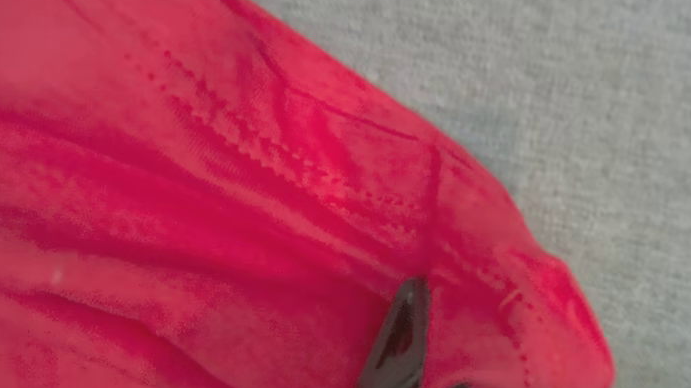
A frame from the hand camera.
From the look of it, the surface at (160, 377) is 10.4 cm from the camera.
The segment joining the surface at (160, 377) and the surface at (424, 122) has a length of 7.5 cm.
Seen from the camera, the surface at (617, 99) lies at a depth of 8.8 cm.
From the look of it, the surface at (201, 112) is 9.9 cm from the camera.
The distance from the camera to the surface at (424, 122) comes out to 9.4 cm.
